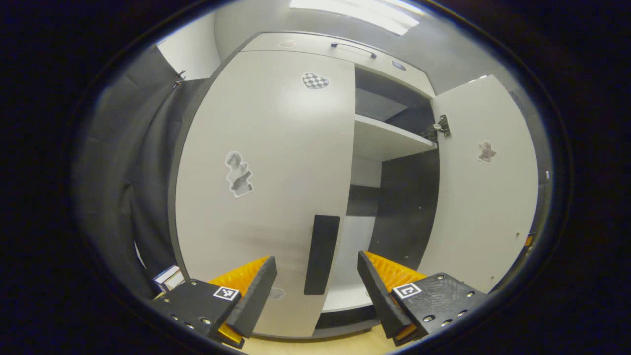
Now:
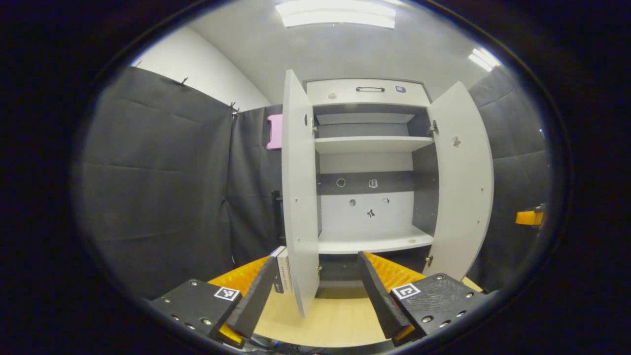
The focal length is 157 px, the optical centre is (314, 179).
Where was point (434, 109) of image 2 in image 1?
[443, 102]
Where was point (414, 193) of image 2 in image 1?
[375, 219]
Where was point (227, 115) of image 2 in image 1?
[170, 82]
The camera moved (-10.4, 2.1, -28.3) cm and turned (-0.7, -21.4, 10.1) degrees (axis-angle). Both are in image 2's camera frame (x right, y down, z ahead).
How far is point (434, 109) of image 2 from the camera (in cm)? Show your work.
Same point in image 1: (443, 102)
Lens distortion: too large to triangulate
Estimated depth ≈ 40.3 cm
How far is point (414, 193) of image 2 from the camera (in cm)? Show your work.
Same point in image 1: (375, 219)
Lens distortion: too large to triangulate
Estimated depth ≈ 69.5 cm
